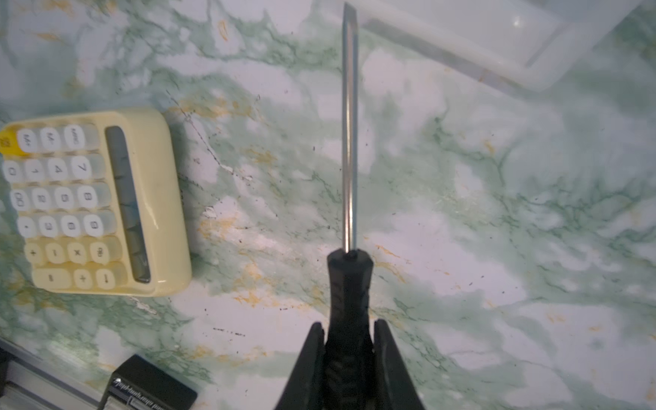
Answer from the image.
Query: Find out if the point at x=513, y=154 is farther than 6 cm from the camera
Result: Yes.
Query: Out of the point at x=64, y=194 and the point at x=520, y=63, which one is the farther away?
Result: The point at x=64, y=194.
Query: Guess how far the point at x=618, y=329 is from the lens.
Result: ~17 cm.
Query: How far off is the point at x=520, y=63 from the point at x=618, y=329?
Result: ~19 cm.
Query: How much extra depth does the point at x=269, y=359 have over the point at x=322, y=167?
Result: ~4 cm.
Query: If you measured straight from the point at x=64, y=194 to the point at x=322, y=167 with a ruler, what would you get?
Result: ~18 cm.
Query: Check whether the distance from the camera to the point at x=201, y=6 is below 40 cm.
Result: Yes.
